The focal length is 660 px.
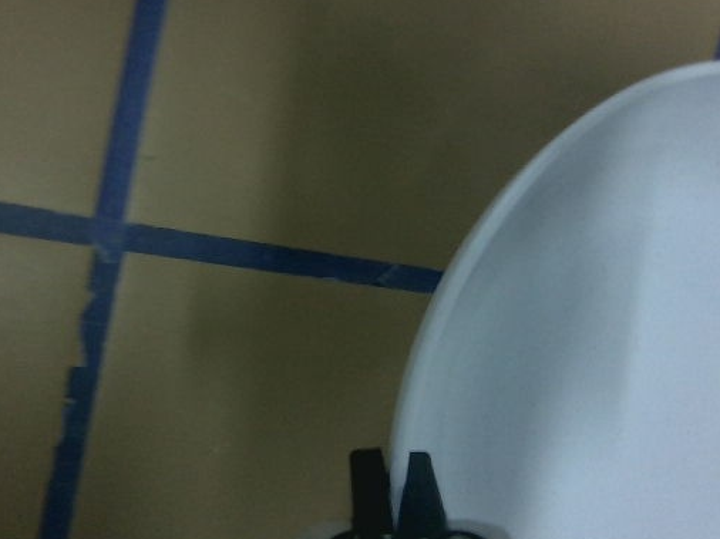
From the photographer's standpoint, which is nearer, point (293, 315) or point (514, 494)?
point (514, 494)

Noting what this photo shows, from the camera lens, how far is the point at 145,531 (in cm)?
23.7

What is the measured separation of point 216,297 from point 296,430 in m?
0.061

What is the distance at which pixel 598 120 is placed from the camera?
0.602 ft

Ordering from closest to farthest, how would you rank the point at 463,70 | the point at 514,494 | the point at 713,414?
the point at 514,494, the point at 713,414, the point at 463,70

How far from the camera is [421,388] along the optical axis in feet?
0.565

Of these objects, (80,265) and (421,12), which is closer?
(80,265)

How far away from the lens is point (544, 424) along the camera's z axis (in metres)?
0.205

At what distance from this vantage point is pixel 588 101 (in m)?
0.277

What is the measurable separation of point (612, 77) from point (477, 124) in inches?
2.65

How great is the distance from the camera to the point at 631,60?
0.281 metres

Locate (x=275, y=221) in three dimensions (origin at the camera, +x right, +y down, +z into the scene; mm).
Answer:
(-31, -17, 237)

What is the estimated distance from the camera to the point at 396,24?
0.242 meters

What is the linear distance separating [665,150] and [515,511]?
11.6 centimetres

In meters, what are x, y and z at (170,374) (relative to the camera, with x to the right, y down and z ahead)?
(-0.067, 0.037, 0.232)

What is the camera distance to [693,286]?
0.215 meters

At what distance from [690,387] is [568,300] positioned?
0.194 ft

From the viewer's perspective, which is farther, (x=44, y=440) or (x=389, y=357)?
(x=389, y=357)

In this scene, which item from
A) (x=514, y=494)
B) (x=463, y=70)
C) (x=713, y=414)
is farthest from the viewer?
(x=463, y=70)

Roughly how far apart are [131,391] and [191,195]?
7.1 cm

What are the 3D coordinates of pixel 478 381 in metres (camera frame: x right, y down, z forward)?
(0.035, 0.033, 0.196)

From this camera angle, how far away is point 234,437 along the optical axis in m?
0.244

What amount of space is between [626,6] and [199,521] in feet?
0.875
